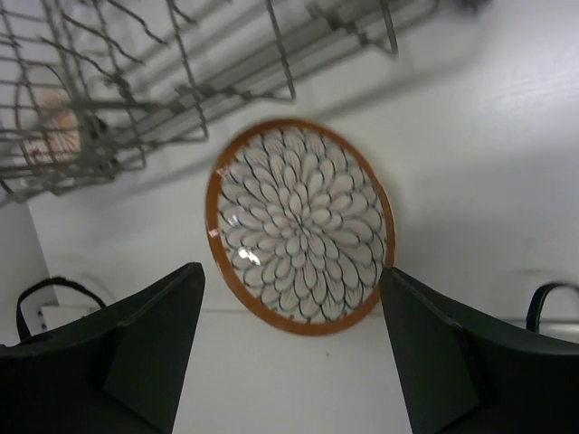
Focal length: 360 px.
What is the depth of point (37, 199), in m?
0.660
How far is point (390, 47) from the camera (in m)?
0.275
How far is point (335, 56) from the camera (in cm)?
29.8
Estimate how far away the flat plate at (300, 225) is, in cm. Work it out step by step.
Physical size ≈ 20.5 cm
Edge pixels: (250, 126), (350, 327)
Size in the image = sqrt((350 - 250)^2 + (327 - 126)^2) = 225 px
Depth = focal length * physical size / size in the image = 360 * 20.5 / 225 = 32.8 cm
